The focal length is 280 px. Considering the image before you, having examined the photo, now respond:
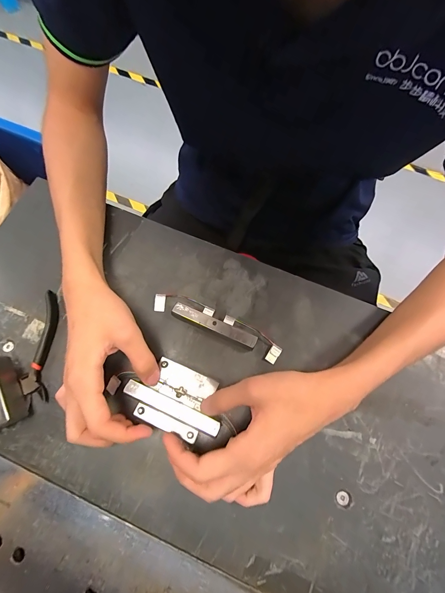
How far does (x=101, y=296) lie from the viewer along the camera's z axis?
0.856ft

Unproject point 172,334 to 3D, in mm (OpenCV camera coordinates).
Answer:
(-56, 43, 319)

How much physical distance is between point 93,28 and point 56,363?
33.5 cm

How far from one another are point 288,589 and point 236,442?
14.4cm

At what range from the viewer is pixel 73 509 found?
0.869 ft

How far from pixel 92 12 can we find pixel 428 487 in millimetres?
542

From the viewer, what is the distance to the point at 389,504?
270 mm

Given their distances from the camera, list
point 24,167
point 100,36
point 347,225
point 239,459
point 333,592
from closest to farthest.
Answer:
point 239,459 → point 333,592 → point 100,36 → point 347,225 → point 24,167

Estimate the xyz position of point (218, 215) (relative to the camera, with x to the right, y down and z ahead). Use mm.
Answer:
(-7, -137, 480)

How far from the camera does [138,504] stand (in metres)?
0.27

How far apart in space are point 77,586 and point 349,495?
0.26 m

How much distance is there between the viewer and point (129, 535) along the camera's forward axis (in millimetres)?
260

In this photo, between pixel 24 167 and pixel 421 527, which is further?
pixel 24 167

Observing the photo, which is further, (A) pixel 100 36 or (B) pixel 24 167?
(B) pixel 24 167

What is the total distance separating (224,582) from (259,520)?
0.187ft

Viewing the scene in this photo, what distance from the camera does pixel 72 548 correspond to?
0.26 meters

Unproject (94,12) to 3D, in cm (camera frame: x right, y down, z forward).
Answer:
(-11.5, -25.5, 25.5)

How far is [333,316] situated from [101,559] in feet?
1.08

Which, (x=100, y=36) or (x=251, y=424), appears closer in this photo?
(x=251, y=424)

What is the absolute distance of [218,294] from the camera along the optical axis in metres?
0.34

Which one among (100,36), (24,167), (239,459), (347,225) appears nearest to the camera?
(239,459)

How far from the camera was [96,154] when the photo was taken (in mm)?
349

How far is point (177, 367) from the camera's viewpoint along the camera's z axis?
11.20 inches
